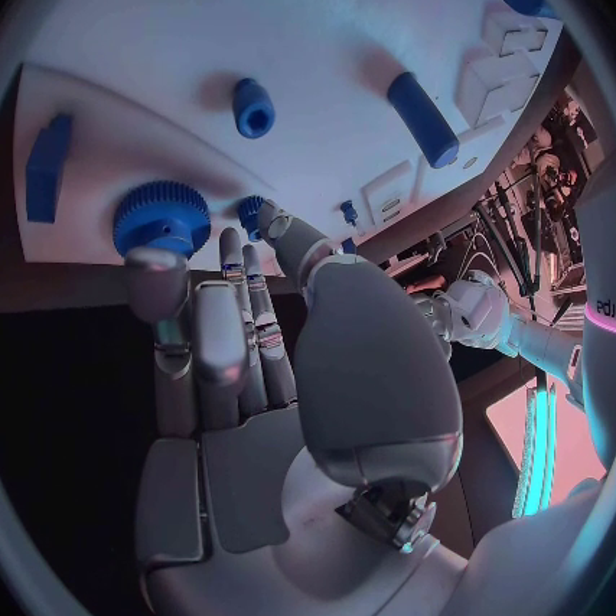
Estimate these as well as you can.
Q1. camera to the spot at <465, 400> distance pls
In cm, please.
A1. 200.7

Q2. I need to know: is the spot at <251, 214> over 26 cm from the camera? Write 1 for yes and 0 for no.
A2. 0

Q3. What's the camera's distance to the spot at <254, 84>? In cm, please.
A3. 4.5

Q4. depth from camera for the spot at <362, 119>
In cm, please.
A4. 8.3

Q5. How much distance separates the camera from the spot at <416, 201>? In cm, please.
A5. 23.5

